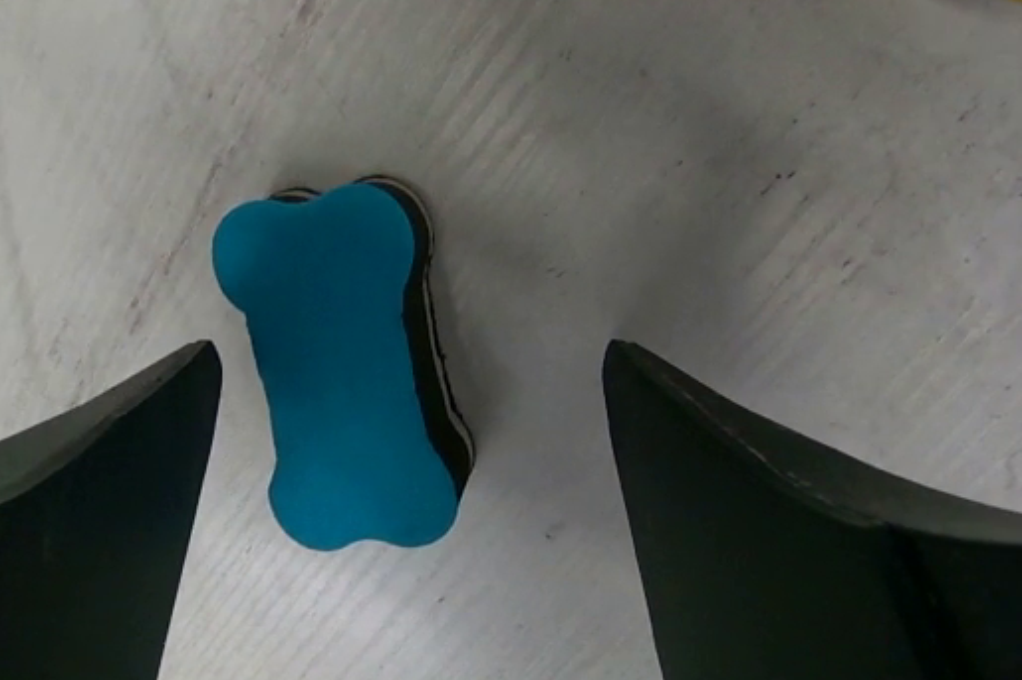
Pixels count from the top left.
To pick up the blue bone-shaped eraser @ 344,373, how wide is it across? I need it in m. 0.035
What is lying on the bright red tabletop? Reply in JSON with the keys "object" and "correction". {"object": "a blue bone-shaped item with a dark layer underneath", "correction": "The surface is pale grey, not bright red."}
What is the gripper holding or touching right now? The gripper doesn't appear to be holding anything, as its jaws are open.
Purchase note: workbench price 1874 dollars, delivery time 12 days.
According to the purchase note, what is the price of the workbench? 1874 dollars
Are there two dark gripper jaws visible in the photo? Yes, one dark jaw shows on the left and another on the right.
